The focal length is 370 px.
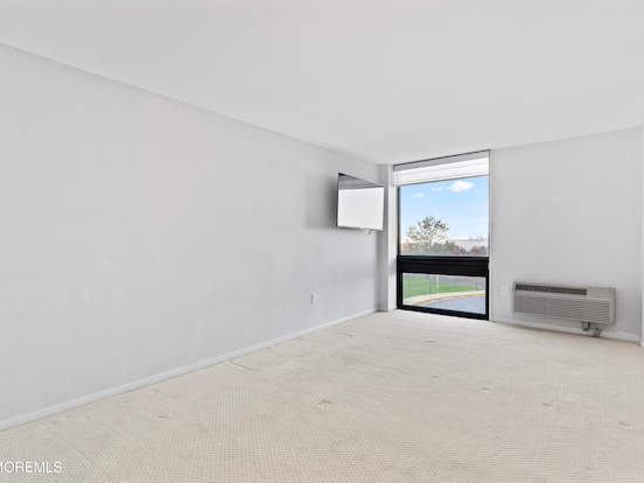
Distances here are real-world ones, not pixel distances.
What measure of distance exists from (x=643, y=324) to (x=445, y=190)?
2718mm

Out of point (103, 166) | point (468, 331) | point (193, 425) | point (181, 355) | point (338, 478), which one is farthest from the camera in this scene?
point (468, 331)

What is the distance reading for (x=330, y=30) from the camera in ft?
6.88

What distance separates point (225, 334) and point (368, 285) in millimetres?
2642

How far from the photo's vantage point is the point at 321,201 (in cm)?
453

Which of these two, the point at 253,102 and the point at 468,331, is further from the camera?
the point at 468,331

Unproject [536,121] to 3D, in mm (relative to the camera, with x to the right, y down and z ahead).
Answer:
(2153, -1203, 3745)

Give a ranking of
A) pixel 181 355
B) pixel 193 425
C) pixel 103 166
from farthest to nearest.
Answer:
pixel 181 355
pixel 103 166
pixel 193 425

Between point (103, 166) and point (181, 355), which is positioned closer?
point (103, 166)

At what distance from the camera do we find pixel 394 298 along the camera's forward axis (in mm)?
5853

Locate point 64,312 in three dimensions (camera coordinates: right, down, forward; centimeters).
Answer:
(-167, 46, 240)

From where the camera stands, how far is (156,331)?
2891 millimetres

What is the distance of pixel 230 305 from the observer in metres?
3.45

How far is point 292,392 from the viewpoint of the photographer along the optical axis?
266 centimetres

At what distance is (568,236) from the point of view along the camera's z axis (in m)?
4.41

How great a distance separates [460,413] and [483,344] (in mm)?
1746

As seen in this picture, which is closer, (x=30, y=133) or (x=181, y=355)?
(x=30, y=133)

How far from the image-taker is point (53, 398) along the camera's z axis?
234 cm

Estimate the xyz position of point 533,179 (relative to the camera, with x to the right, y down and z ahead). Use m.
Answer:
(2.63, -0.78, 4.63)

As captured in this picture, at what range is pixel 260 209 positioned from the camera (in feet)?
12.3

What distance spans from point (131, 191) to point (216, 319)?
1302mm

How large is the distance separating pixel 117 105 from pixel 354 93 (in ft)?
5.85

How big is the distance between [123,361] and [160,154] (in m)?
1.58
